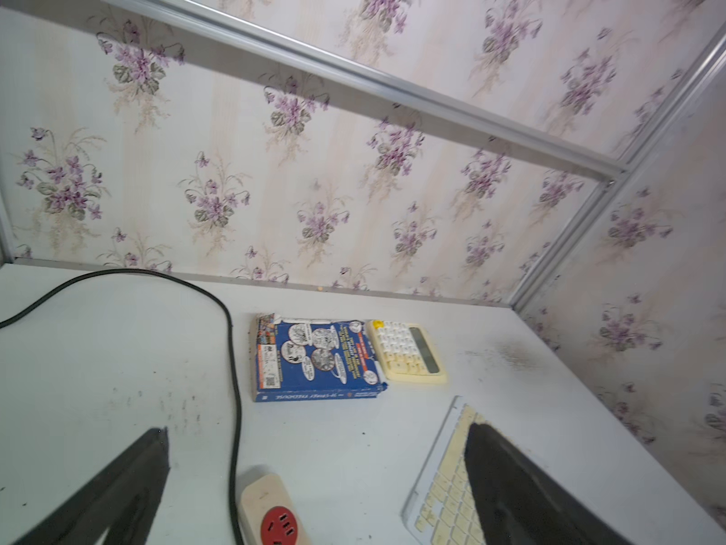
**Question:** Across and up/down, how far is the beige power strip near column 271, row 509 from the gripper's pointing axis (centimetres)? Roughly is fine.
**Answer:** 5 cm to the left and 25 cm down.

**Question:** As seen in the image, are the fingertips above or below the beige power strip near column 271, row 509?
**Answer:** Above.

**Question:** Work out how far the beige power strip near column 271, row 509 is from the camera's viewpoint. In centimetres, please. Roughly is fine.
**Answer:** 31 cm.

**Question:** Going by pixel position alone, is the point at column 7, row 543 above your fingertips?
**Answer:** No.

